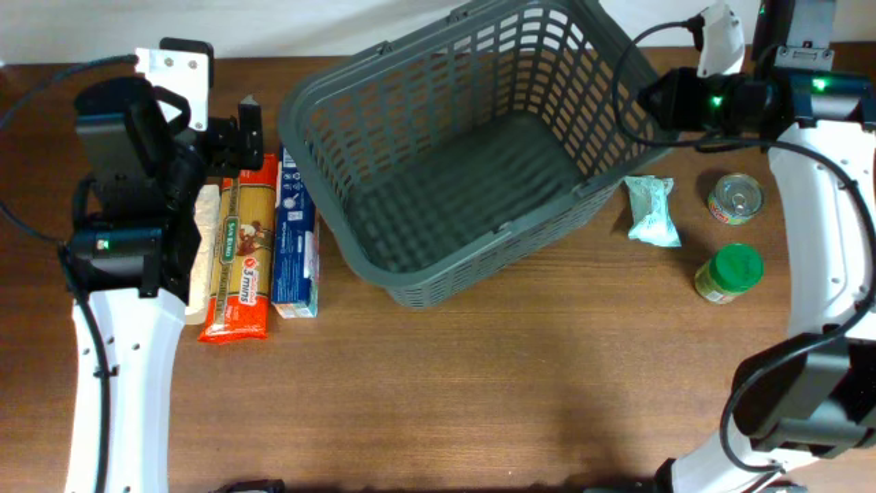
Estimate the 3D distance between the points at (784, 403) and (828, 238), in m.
0.126
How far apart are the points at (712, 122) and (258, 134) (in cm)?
47.0
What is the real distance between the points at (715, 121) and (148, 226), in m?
0.552
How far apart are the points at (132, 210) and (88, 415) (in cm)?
16.2
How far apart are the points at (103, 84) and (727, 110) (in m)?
0.578
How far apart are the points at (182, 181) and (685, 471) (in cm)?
57.7
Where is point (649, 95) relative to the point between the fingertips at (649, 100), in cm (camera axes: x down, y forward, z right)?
-0.2, -2.0, -0.7
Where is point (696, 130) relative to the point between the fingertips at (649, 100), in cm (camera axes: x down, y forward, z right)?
5.3, -8.6, 2.2
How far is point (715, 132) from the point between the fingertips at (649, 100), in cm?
10.4
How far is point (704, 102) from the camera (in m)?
0.657
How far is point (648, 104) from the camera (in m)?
0.756
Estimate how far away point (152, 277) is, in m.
0.443
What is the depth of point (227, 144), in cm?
60.0
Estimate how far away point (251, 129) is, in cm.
61.6
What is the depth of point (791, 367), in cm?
44.2
